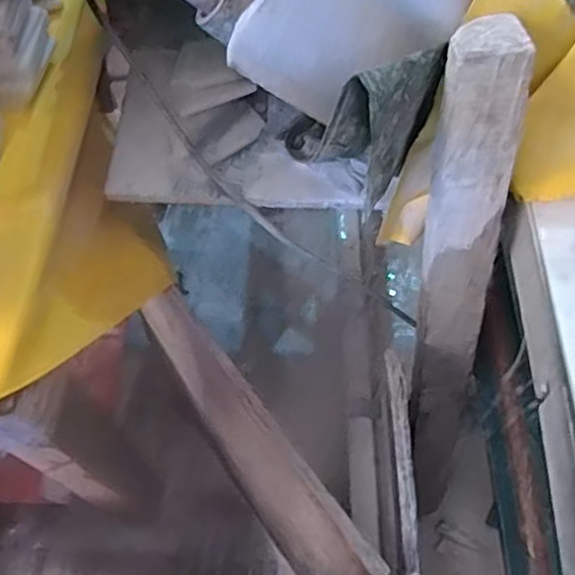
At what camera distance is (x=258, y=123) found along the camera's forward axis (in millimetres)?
775

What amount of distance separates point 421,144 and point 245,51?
0.755 feet

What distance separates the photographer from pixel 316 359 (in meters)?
1.437

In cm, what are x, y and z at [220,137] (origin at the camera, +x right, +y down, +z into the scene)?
(-8.3, -18.5, 75.7)

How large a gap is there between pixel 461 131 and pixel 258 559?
0.955 meters

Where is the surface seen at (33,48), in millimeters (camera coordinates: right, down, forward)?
(-289, -272, 677)

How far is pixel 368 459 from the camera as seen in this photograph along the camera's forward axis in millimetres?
1112

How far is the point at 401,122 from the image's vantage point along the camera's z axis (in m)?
0.574

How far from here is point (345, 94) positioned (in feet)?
1.745

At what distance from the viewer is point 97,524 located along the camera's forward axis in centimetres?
121.6

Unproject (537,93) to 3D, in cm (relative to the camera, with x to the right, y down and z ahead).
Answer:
(23.7, -18.6, 60.1)

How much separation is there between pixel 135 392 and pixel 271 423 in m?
0.712

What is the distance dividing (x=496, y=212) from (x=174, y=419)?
89.4 centimetres

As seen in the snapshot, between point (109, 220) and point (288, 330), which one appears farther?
point (288, 330)

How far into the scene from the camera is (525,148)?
636 mm

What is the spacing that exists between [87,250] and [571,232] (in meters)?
0.537

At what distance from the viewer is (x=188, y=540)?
1.227 meters

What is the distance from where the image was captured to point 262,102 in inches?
31.12

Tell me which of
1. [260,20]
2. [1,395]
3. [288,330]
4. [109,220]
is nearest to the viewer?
[260,20]

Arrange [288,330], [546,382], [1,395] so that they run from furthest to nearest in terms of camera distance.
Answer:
[288,330] → [546,382] → [1,395]

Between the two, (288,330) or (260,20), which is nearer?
(260,20)

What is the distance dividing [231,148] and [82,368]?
48.3 centimetres

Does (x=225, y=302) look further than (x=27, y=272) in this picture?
Yes
